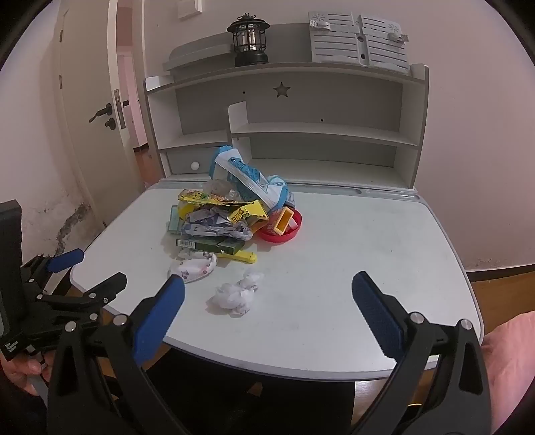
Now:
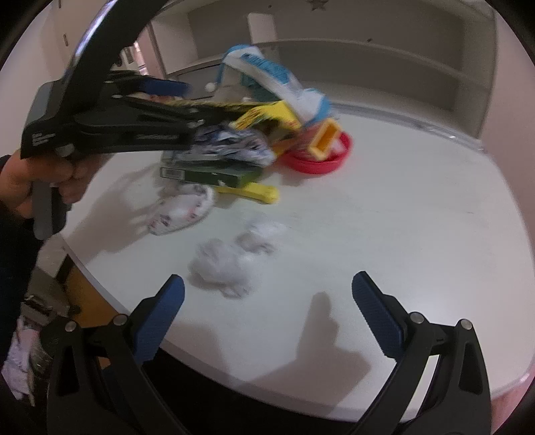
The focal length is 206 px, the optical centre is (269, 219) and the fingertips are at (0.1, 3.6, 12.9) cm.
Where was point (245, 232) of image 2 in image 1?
[242, 279]
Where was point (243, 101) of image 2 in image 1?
[230, 194]
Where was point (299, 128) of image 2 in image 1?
[267, 217]
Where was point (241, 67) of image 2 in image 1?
[228, 168]
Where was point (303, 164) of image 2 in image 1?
[271, 237]
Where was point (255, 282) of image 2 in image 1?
[250, 306]
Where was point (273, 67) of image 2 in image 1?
[250, 169]
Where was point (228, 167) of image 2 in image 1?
[223, 240]
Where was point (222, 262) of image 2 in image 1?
[232, 295]
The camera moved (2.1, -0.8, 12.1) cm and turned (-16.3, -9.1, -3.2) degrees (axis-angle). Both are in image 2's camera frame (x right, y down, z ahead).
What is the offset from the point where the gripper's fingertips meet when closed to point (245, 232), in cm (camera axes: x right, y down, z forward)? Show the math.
Match in image 1: (242, 279)
Lens distortion: too large to triangulate
Estimated depth ≈ 13.6 cm
Right of the camera = (x - centre x) · depth / focal length = (245 - 269) · 13.6 / 206 = -1.6 cm
Down from the camera = (y - centre y) · depth / focal length = (232 - 219) · 13.6 / 206 = 0.9 cm
From the fingertips = (right, down, depth) - fingertips = (-1.6, 0.9, 13.6) - (0.1, 3.6, 12.9) = (-1.7, -2.7, 0.7) cm
Between the fingers? no
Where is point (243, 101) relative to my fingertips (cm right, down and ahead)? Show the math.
Match in image 1: (230, 194)
Lens distortion: too large to triangulate
Estimated depth ≈ 21.1 cm
Right of the camera ≈ -3.0 cm
Down from the camera ≈ -13.9 cm
From the fingertips = (right, down, depth) - fingertips = (-3.0, -13.9, 21.1) - (0.1, 3.6, 12.9) = (-3.1, -17.5, 8.2) cm
Between the fingers? no
